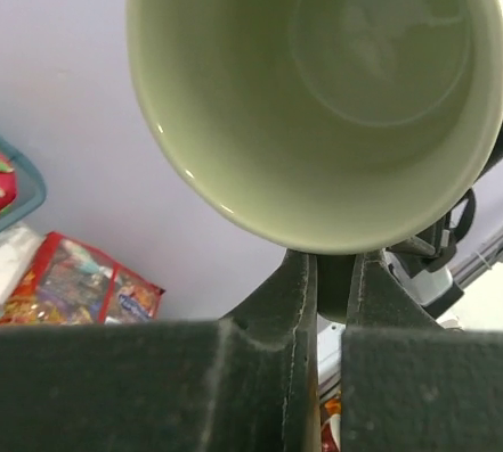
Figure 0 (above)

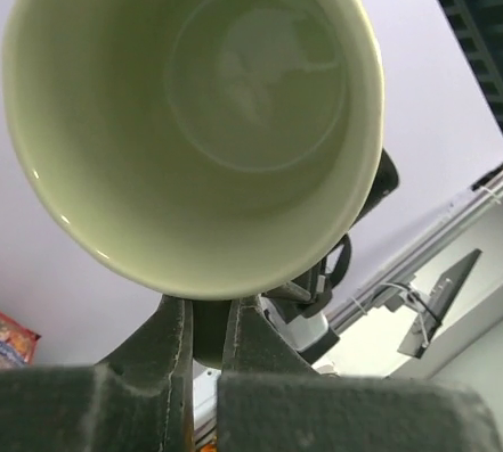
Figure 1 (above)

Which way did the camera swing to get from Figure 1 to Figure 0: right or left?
left
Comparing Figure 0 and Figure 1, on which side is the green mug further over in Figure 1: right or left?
left
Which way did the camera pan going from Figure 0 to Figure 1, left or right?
right
